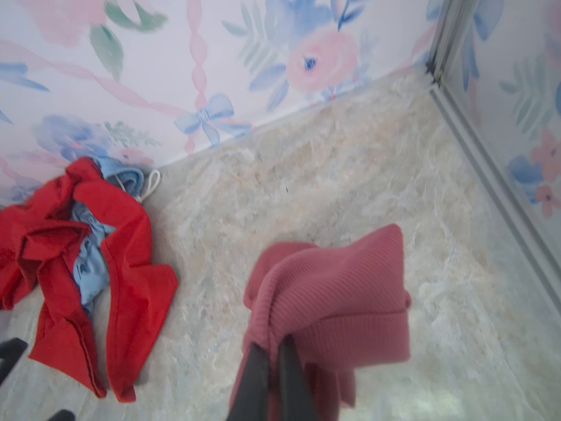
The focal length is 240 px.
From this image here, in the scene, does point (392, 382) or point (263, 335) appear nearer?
point (263, 335)

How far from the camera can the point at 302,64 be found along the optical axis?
47.6 centimetres

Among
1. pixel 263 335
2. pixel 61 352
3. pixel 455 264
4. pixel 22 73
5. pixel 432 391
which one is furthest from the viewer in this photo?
pixel 61 352

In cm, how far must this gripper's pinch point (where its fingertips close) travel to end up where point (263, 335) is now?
1.6

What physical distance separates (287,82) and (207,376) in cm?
55.4

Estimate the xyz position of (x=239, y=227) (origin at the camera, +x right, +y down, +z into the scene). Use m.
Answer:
(-0.088, 0.034, 0.493)

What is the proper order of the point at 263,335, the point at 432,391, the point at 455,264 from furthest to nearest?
the point at 455,264 → the point at 432,391 → the point at 263,335

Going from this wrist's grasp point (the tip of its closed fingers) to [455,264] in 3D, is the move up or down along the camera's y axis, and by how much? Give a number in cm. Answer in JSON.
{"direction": "down", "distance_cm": 2.5}

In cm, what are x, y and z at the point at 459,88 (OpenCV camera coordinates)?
(36.4, -23.3, 49.4)

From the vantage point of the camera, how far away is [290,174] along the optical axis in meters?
0.50

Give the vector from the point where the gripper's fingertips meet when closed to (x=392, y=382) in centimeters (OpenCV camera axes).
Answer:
(16.2, 17.6, 24.3)

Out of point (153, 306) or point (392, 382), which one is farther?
point (153, 306)

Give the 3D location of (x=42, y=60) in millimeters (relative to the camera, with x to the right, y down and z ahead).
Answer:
(-400, -237, 382)

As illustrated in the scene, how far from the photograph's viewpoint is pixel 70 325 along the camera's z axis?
1.526ft

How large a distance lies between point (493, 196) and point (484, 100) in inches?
6.88

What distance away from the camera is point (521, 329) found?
319 millimetres

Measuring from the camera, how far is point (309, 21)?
0.41 metres

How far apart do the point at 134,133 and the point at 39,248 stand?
1.001ft

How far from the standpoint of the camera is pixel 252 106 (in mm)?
538

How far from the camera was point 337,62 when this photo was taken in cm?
48.6

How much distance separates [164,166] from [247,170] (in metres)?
0.27

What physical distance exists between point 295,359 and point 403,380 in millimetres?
354

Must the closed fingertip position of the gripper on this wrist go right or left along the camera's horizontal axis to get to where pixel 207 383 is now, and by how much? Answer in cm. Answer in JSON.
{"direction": "left", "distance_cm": 12.3}

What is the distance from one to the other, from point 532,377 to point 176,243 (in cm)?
60.3

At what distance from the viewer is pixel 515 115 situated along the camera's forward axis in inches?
15.15

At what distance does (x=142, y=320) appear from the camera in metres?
0.47

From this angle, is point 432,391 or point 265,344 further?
point 432,391
